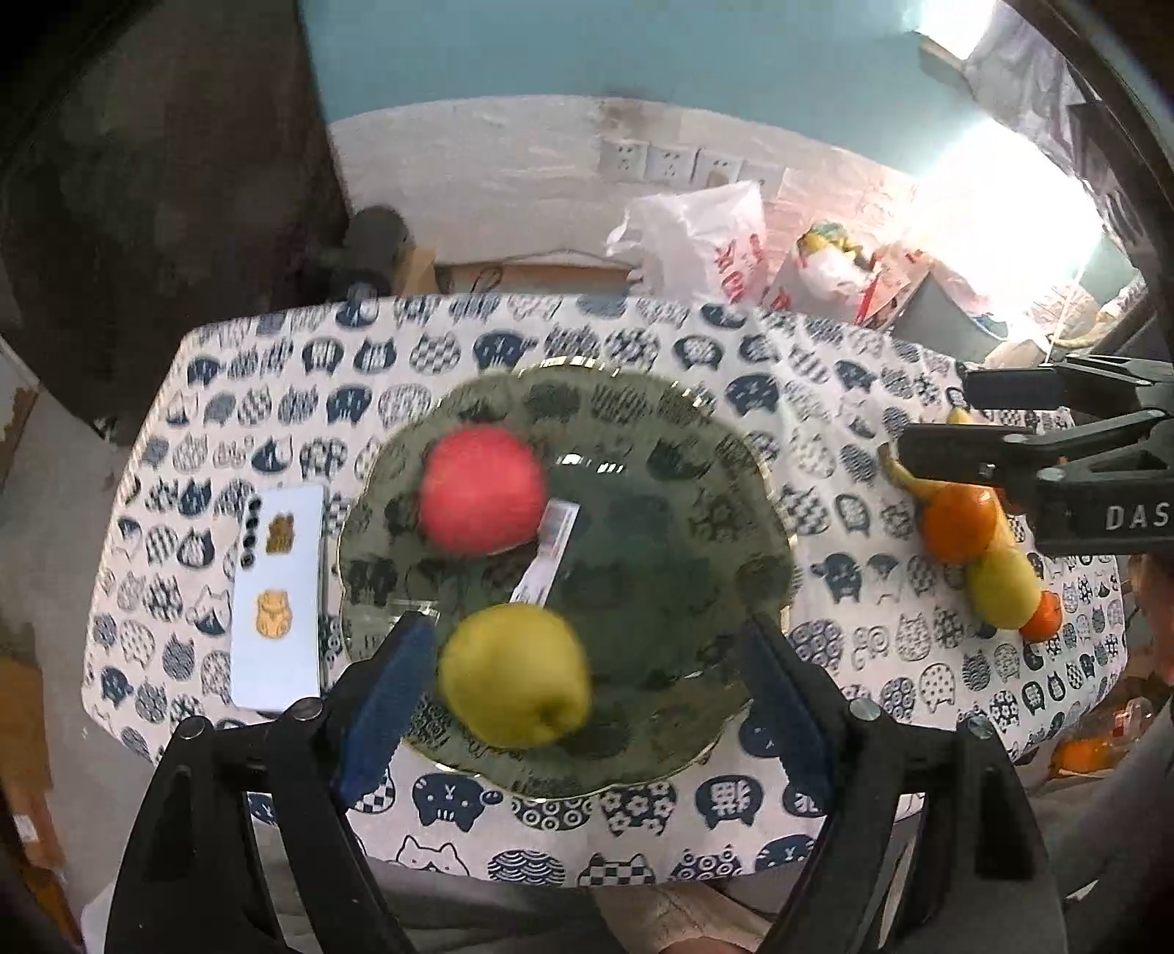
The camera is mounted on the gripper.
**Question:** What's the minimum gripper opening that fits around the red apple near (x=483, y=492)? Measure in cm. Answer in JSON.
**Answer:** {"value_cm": 6.9}

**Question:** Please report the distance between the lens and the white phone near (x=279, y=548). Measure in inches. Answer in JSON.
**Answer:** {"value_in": 10.2}

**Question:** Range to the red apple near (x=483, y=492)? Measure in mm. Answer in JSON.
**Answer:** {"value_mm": 229}

